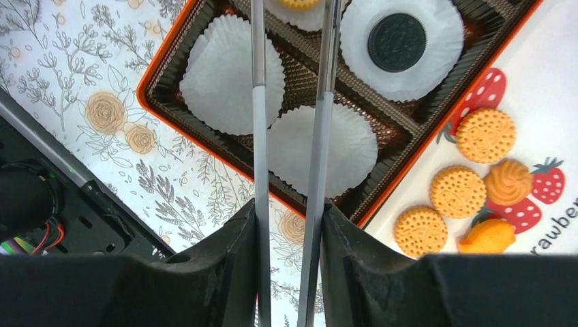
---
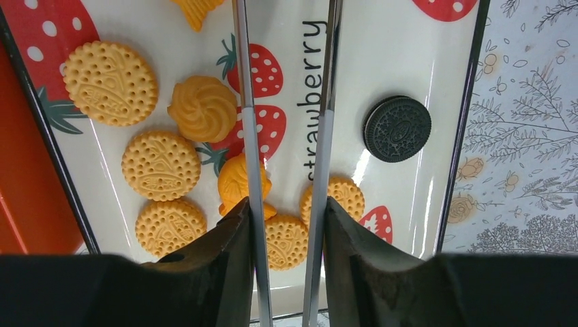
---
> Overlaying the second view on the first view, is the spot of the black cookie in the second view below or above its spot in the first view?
Below
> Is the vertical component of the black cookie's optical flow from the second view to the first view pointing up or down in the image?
Up
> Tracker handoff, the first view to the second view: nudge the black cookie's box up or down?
Down
